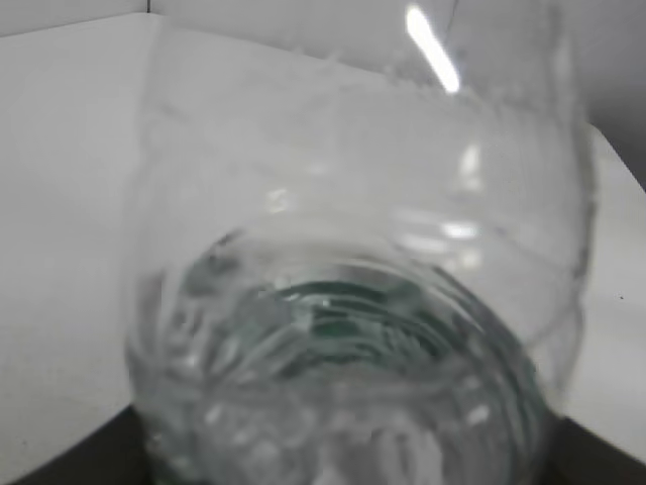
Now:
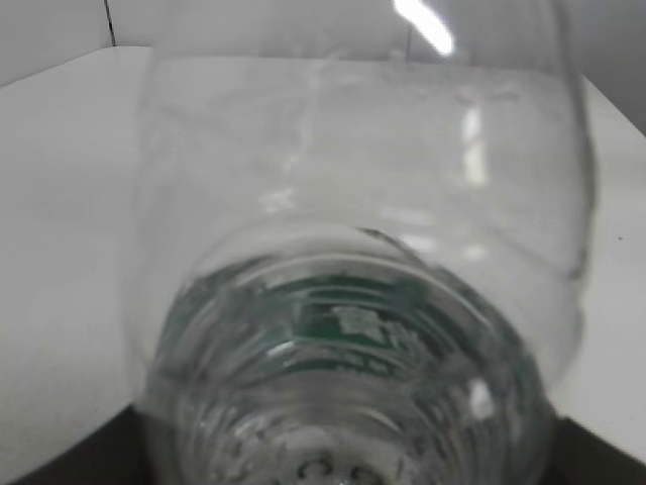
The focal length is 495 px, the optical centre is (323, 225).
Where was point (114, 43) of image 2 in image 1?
[148, 9]
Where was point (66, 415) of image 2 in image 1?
[66, 370]
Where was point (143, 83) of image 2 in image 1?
[174, 55]
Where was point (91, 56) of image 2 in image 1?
[124, 18]
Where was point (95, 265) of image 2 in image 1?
[109, 226]
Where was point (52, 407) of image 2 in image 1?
[53, 359]
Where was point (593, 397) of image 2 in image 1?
hidden
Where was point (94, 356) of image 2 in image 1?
[100, 316]
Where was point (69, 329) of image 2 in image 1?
[77, 285]
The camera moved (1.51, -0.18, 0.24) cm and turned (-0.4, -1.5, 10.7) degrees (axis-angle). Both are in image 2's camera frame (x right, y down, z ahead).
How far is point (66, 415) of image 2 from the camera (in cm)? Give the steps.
In image 1: (66, 370)
Lens distortion: small
With the camera's turn undone = (66, 370) rotated by (0.4, 1.5, -10.7) degrees = (113, 408)
Disparity in x = 113 - 66 = 47 px
Pixels from centre = 113 - 323 = -210 px
Depth = (focal length * move right - pixels from centre * move ahead) / disparity = (495 * 1.51 - (-210) * 0.24) / 47 = (747.45 - (-50.4)) / 47 = 797.85 / 47 = 17.0 cm
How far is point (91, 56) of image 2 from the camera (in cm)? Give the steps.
In image 1: (124, 18)
Lens distortion: small
With the camera's turn undone = (124, 18) rotated by (0.4, 1.5, -10.7) degrees = (104, 55)
Disparity in x = 104 - 91 = 13 px
Pixels from centre = 104 - 323 = -219 px
Depth = (focal length * move right - pixels from centre * move ahead) / disparity = (495 * 1.51 - (-219) * 0.24) / 13 = (747.45 - (-52.56)) / 13 = 800.01 / 13 = 61.5 cm
